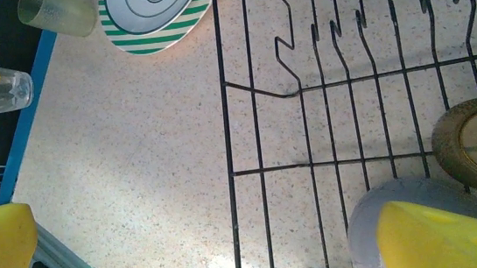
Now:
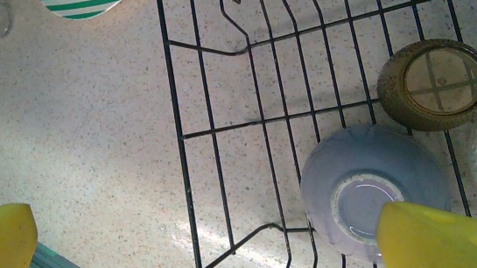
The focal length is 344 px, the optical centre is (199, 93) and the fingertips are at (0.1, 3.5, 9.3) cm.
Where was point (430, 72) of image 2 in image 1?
out of view
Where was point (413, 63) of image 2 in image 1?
[471, 120]
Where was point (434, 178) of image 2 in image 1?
out of view
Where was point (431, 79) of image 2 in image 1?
out of view
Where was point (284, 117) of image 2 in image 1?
[332, 162]
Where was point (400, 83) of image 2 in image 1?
[455, 139]
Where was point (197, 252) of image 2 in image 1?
out of view
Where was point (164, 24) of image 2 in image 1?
[221, 66]
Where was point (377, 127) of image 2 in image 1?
[431, 181]
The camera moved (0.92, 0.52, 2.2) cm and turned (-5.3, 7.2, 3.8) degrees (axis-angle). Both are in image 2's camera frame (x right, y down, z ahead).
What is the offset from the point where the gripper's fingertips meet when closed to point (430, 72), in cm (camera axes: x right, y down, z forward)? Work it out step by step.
In image 1: out of view, so can't triangulate
Estimated depth ≈ 21.7 cm
Right of the camera = (x - centre x) * depth / focal length = (430 - 199) * 21.7 / 344 = 14.6 cm
Down from the camera = (y - centre y) * depth / focal length = (72 - 93) * 21.7 / 344 = -1.3 cm
From the fingertips = (right, down, depth) - fingertips = (14.6, -1.3, 21.7) - (0.1, 3.5, 9.3) = (14.5, -4.8, 12.4) cm
Is that point where the fingertips would close? no
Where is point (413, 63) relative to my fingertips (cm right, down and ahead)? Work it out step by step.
In image 1: (471, 120)
Lens distortion: small
With the camera's turn undone = (471, 120) rotated by (5.3, -7.2, -3.8) degrees = (407, 72)
Parallax in y = 72 - 63 = 9 px, too small to triangulate
Estimated depth ≈ 22.2 cm
Right of the camera ≈ 14.0 cm
Down from the camera ≈ -2.0 cm
From the fingertips = (right, down, depth) - fingertips = (14.0, -2.0, 22.2) - (0.1, 3.5, 9.3) = (13.9, -5.5, 12.9) cm
Is that point where the fingertips would close? no
